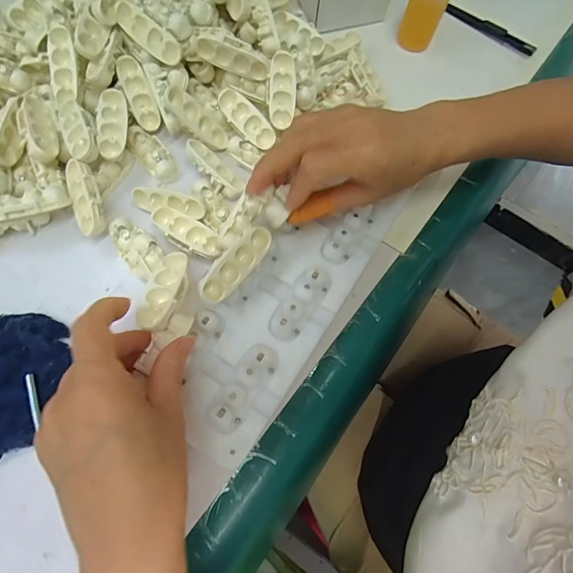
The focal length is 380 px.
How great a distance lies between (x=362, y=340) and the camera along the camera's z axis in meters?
0.303

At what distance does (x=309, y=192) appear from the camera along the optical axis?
0.255 meters

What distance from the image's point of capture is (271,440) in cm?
26.8

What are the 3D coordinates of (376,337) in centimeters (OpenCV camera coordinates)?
(7.2, 4.1, 30.8)

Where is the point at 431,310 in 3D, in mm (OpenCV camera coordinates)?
(178, 30, 475)

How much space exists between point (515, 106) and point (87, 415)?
34.9 cm

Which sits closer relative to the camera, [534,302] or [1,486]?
[1,486]

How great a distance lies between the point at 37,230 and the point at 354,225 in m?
0.258

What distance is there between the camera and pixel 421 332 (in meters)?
0.474

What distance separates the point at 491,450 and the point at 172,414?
0.637ft

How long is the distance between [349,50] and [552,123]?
202 millimetres

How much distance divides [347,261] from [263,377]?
0.361 feet

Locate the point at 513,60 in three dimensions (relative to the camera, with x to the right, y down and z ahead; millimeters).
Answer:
(254, -253, 439)

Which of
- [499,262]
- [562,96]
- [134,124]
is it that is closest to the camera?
[562,96]

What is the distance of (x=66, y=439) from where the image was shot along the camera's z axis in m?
0.166

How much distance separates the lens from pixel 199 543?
0.795 ft

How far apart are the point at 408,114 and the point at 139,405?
25.7 cm

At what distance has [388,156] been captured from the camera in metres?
0.244

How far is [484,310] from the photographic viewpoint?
1314 mm

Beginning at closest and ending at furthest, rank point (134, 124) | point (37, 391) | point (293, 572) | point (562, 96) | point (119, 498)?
point (119, 498) → point (37, 391) → point (562, 96) → point (134, 124) → point (293, 572)

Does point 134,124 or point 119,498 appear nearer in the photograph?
point 119,498

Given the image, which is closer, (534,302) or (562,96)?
(562,96)

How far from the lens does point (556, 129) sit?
295 mm
